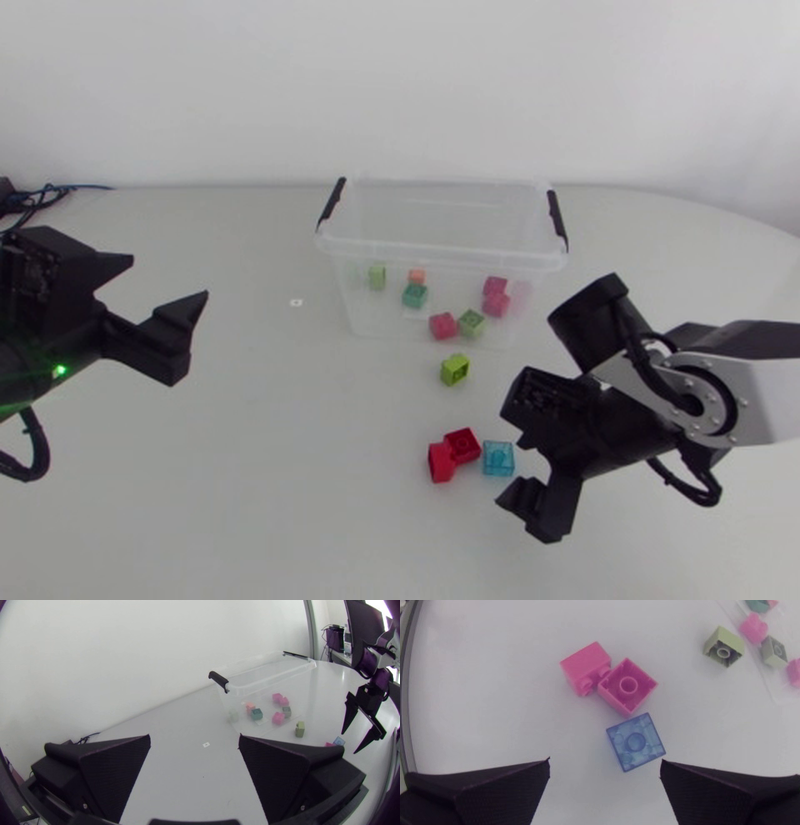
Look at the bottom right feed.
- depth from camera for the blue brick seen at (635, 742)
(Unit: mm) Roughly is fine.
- 126 mm
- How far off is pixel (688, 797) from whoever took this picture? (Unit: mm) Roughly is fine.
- 73 mm
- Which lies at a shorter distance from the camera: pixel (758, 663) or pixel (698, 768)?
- Pixel (698, 768)
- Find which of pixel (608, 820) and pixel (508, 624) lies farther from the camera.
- Pixel (508, 624)
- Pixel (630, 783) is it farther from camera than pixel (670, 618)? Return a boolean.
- False
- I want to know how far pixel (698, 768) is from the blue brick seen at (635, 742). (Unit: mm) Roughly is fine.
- 56 mm
